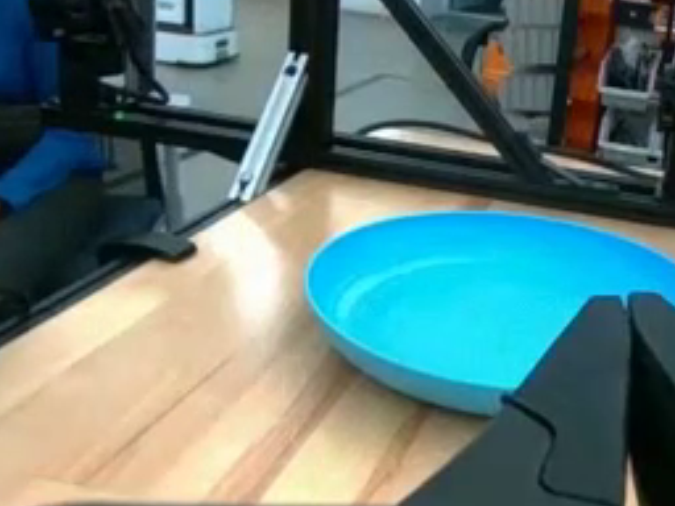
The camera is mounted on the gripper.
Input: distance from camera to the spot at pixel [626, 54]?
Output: It's 218.8 centimeters away.
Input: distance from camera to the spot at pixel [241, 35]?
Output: It's 506.5 centimeters away.
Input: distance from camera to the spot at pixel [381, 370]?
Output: It's 42.8 centimeters away.
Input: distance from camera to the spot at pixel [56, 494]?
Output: It's 38.8 centimeters away.
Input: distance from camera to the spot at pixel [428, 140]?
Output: It's 86.8 centimeters away.
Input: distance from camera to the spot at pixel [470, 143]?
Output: It's 86.0 centimeters away.
